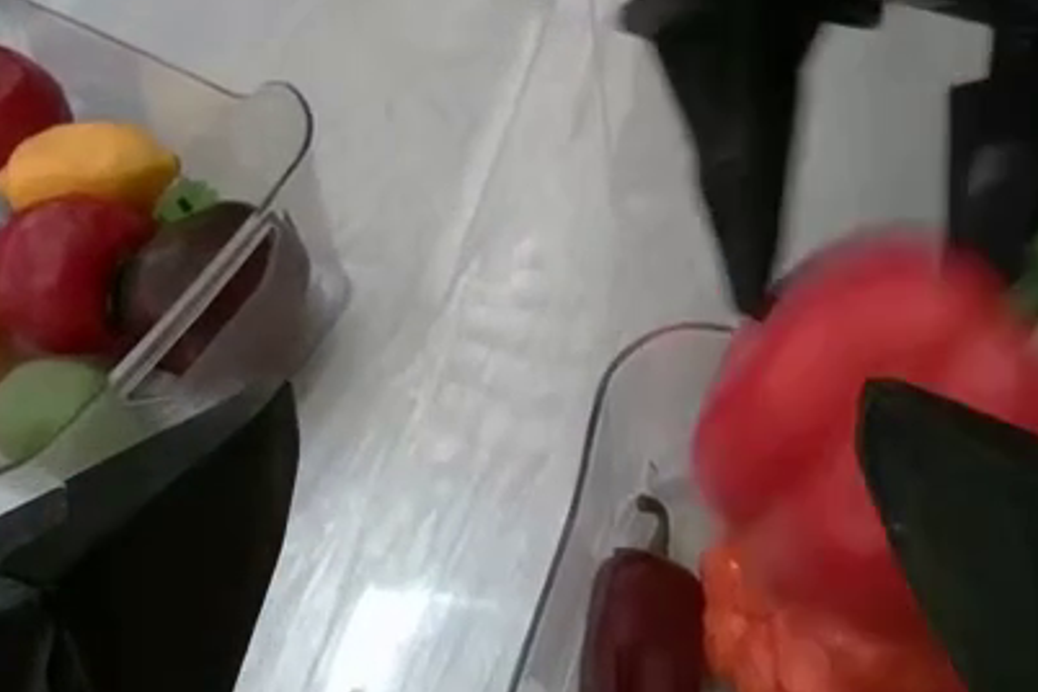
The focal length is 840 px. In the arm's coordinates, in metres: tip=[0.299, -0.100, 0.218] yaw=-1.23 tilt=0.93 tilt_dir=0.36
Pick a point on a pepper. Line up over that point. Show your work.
Pepper: pixel (644, 651)
Going straight down, the gripper lands at: (554, 674)
Gap right in the picture ≈ 0.029 m
Gap up in the picture ≈ 0.001 m
Picture right, in the arm's axes = (cos(yaw), sin(yaw)) = (cos(-1.23), sin(-1.23)) = (0.334, -0.942)
Picture up, in the arm's axes = (-sin(yaw), cos(yaw)) = (0.942, 0.334)
Move = gap right * picture right + gap up * picture up = 0.029 * (0.334, -0.942) + 0.001 * (0.942, 0.334) = (0.011, -0.027) m
New position = tip + move = (0.299, -0.100) + (0.011, -0.027) = (0.310, -0.127) m
Distance to move = sqrt(0.011^2 + (-0.027)^2) = 0.029 m
Lined up already (within 0.02 m)? 0.029 >= 0.02, so no
